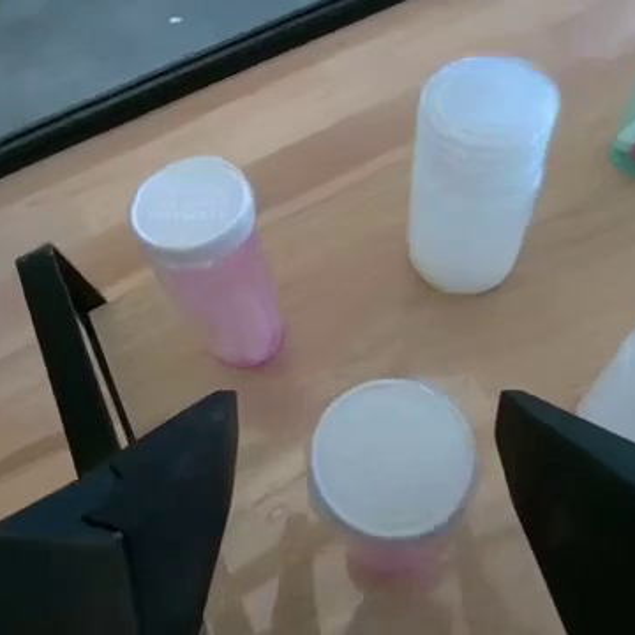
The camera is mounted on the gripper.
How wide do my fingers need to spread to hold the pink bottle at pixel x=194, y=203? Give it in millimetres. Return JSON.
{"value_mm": 24}
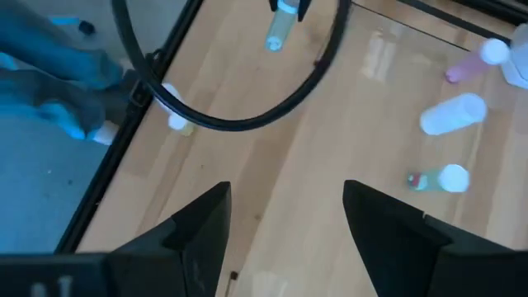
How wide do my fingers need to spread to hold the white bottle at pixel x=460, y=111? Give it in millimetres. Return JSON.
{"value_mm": 32}
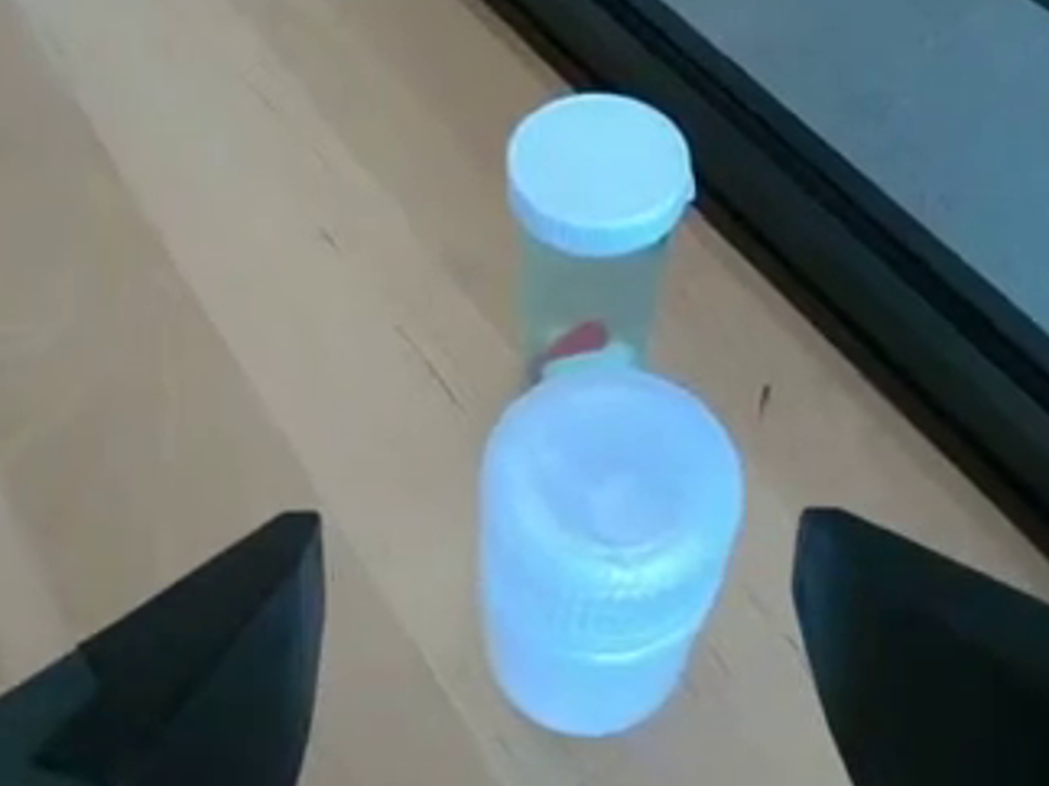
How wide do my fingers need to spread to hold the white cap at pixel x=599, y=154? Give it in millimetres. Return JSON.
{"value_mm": 26}
